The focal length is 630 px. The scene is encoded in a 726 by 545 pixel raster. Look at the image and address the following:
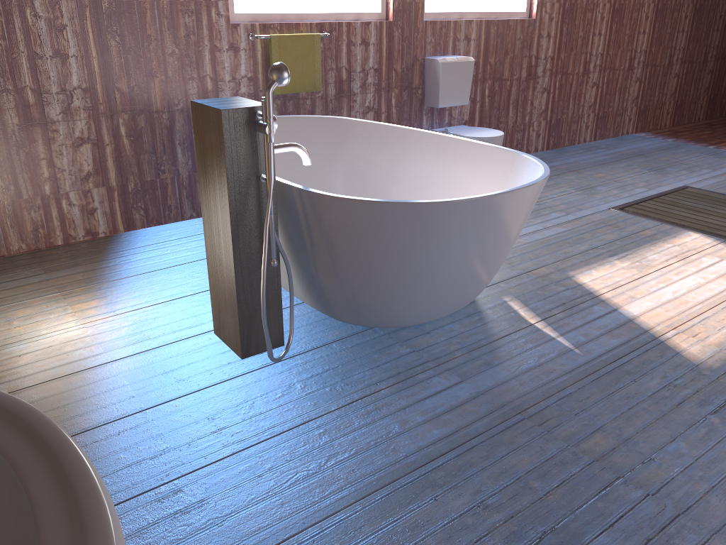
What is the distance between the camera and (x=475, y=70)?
5.10 meters

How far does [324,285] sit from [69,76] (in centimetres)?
198

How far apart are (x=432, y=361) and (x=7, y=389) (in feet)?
5.12

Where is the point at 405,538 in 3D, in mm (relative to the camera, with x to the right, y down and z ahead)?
(110, 690, 1633)

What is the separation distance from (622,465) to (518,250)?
1.80 m

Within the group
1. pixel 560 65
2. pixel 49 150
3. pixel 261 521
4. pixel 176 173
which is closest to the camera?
pixel 261 521

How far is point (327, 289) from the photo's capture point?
2.55 m

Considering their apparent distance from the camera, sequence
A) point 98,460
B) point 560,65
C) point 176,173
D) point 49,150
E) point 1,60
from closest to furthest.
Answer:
1. point 98,460
2. point 1,60
3. point 49,150
4. point 176,173
5. point 560,65

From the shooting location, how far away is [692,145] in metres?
6.20

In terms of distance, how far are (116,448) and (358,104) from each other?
321 centimetres

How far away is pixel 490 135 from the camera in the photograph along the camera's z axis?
15.1 ft

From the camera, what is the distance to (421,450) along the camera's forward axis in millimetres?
1956

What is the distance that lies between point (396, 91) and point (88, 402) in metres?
3.33

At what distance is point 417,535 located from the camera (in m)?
1.64

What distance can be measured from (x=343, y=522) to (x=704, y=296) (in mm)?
2204

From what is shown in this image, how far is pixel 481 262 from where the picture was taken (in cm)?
249

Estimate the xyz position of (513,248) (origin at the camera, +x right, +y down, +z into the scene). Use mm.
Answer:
(859, -139, 3584)

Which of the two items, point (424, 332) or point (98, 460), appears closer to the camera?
point (98, 460)

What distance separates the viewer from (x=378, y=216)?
220cm

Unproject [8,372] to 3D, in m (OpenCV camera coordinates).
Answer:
(-1.33, 0.37, 2.36)

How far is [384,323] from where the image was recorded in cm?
260

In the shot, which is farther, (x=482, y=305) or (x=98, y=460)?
(x=482, y=305)

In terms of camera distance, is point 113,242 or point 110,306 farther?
point 113,242
